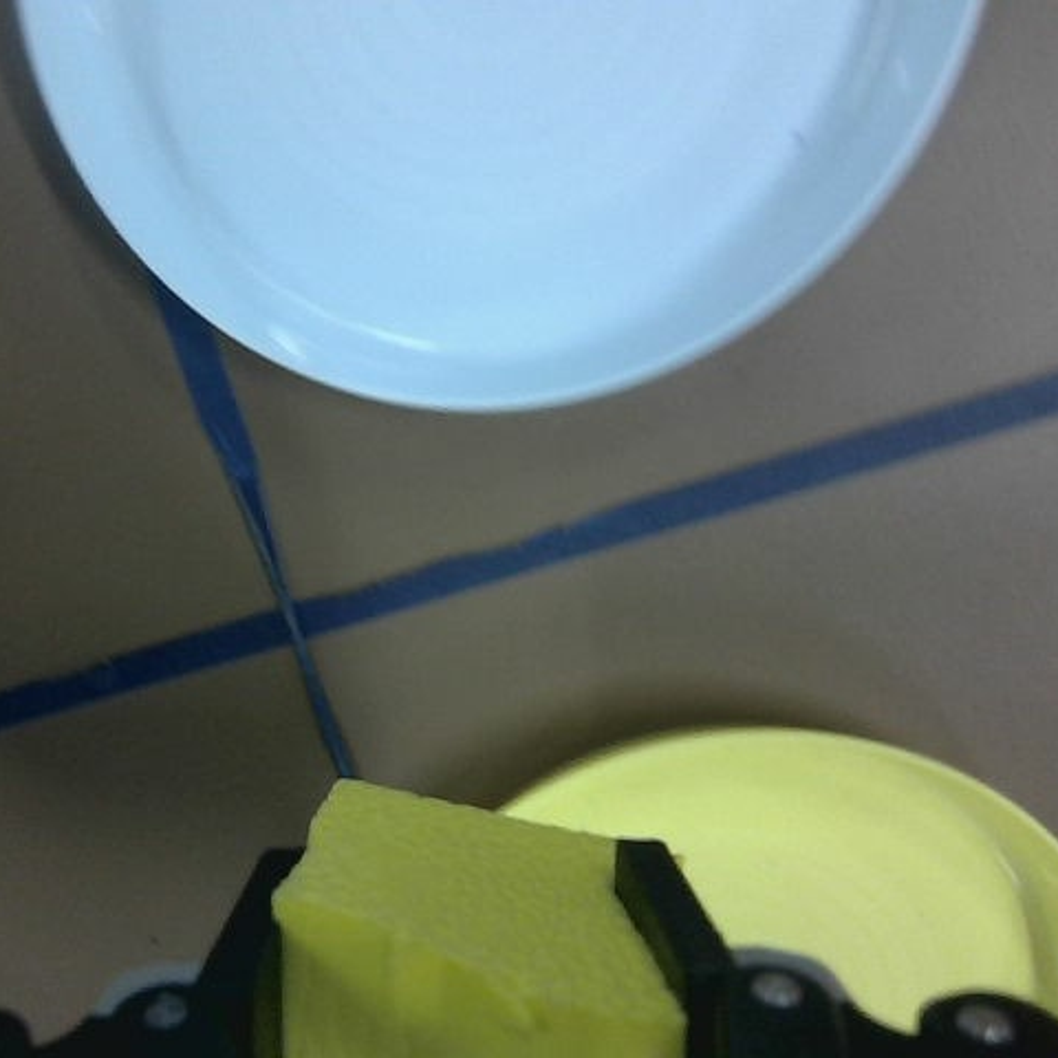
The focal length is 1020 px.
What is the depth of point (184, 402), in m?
0.246
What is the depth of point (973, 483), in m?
0.242
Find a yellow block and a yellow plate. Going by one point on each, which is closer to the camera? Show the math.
Yellow block: pixel (468, 937), depth ≈ 12.9 cm
Yellow plate: pixel (816, 851), depth ≈ 26.7 cm
Depths: 12.9 < 26.7
Answer: yellow block
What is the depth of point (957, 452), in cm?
24.1
